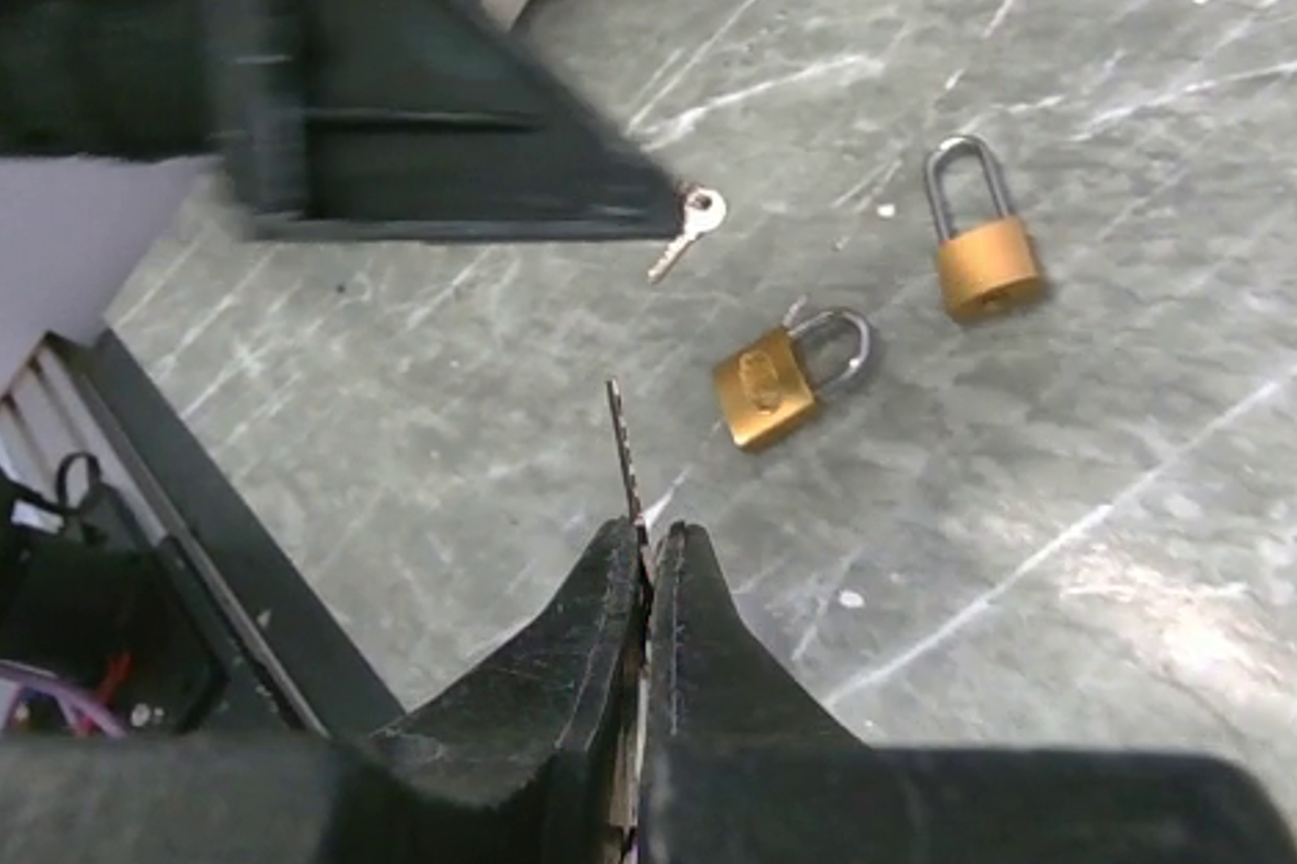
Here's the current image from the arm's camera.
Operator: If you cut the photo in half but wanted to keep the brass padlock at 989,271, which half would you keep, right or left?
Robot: right
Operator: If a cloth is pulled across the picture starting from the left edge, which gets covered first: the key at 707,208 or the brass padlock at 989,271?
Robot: the key
